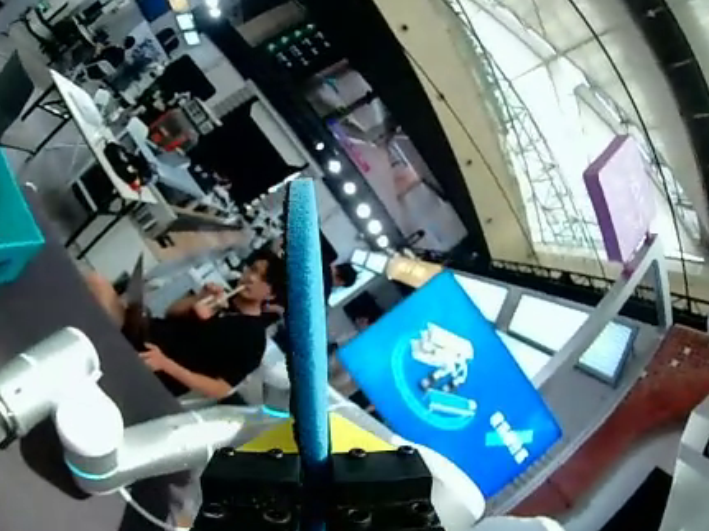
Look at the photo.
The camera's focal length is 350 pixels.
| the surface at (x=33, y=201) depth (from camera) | 0.70 metres |
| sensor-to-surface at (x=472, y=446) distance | 1.36 metres |
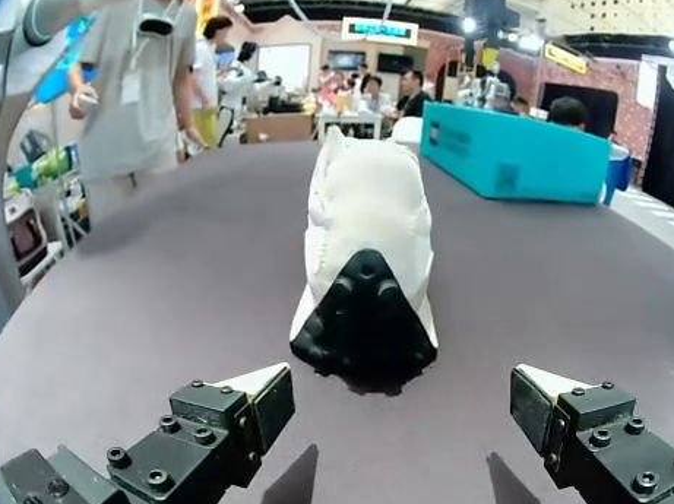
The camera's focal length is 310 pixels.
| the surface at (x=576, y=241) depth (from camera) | 0.31 metres |
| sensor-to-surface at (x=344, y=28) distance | 5.50 metres |
